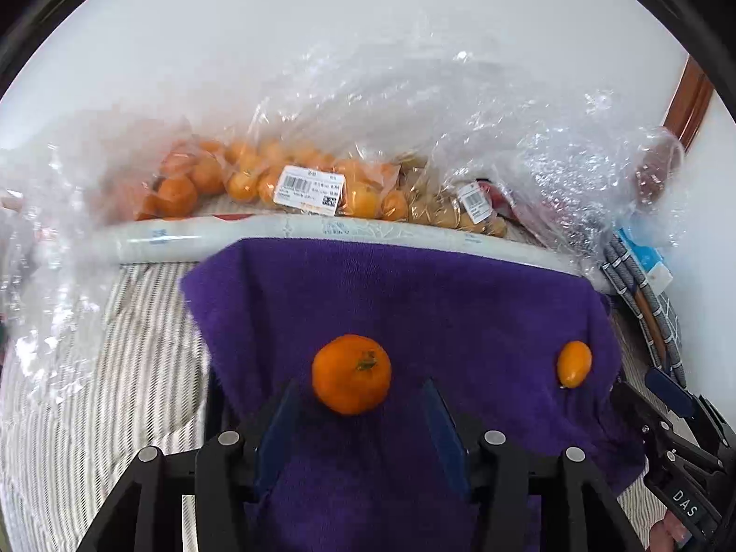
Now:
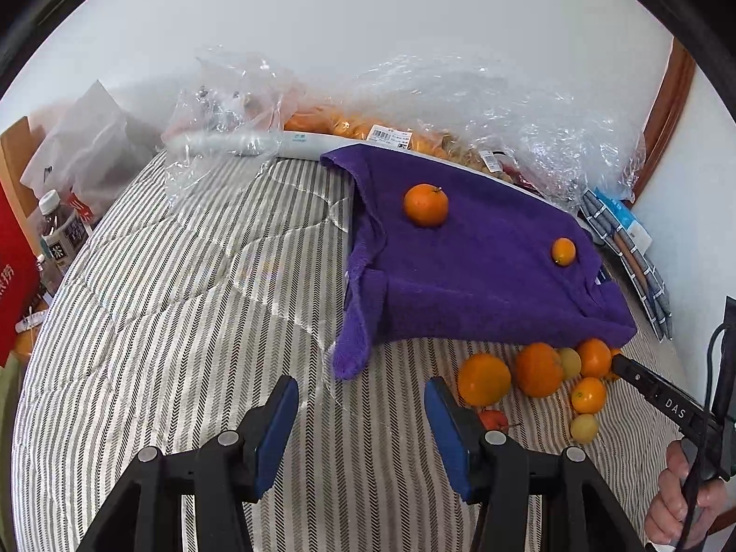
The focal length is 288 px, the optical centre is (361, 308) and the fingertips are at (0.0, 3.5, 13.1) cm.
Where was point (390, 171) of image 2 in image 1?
[294, 295]
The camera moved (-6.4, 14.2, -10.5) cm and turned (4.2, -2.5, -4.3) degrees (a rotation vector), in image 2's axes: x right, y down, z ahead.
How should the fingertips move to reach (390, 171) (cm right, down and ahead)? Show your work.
Match in image 1: (294, 295)
Lens distortion: too large to triangulate
Depth ≈ 28.6 cm
Right of the camera ≈ 3.2 cm
Down from the camera ≈ -14.8 cm
From the fingertips = (right, down, depth) - fingertips = (3.2, -14.8, 28.6) - (0.0, 3.5, 13.1) = (3.2, -18.3, 15.5) cm
Between the fingers? no
